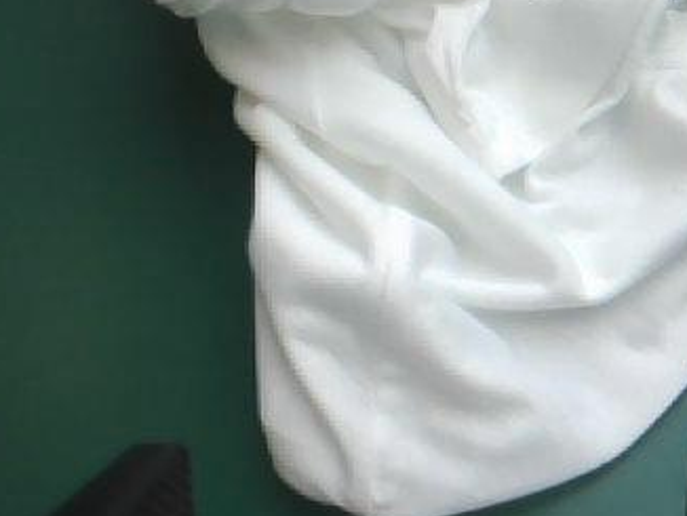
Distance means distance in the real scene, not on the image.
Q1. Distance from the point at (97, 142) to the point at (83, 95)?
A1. 0.019 m

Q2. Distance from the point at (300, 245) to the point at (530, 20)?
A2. 0.088 m

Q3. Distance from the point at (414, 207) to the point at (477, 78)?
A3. 0.042 m

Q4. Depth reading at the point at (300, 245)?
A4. 0.239 m

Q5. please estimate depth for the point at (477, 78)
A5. 0.265 m

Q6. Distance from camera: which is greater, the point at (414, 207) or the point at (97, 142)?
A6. The point at (97, 142)

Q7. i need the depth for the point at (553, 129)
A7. 0.265 m

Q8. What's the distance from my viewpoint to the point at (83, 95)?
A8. 0.314 m

